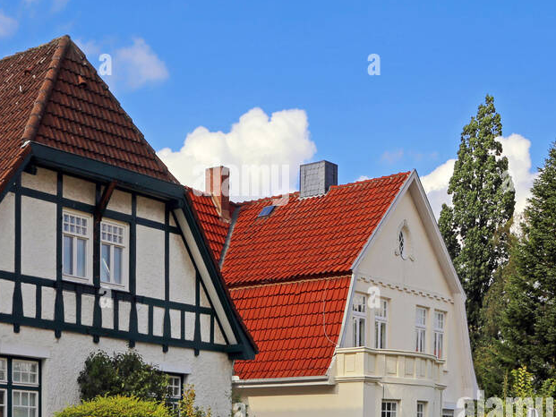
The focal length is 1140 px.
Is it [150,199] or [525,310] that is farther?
[525,310]

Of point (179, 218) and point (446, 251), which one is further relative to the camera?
point (446, 251)

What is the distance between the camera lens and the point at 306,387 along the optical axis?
29012 millimetres

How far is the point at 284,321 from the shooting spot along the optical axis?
1186 inches

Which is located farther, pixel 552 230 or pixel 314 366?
pixel 552 230

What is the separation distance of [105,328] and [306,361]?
8.66 meters

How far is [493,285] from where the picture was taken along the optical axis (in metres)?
44.8

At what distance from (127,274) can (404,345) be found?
12.0 metres

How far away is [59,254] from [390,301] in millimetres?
13118

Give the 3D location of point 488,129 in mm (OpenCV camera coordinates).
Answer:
(8537, -3215, 46695)

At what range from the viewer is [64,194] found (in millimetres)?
20888

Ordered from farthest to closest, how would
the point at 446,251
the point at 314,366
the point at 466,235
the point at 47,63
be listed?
the point at 466,235
the point at 446,251
the point at 314,366
the point at 47,63

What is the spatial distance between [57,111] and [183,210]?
3.51m

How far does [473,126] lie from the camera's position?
4693 cm

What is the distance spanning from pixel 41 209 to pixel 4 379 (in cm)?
310

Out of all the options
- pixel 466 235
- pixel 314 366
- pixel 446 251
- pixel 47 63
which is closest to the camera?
pixel 47 63

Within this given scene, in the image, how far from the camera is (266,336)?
30182 millimetres

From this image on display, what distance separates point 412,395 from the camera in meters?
29.9

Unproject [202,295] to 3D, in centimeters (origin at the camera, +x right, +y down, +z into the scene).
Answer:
(-159, 184, 2400)

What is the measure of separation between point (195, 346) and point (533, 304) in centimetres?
1459

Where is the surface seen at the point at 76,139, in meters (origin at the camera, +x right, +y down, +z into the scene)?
(-3.76, -1.29, 21.19)

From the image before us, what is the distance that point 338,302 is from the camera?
95.9ft

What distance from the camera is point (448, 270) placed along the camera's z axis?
34.5 meters
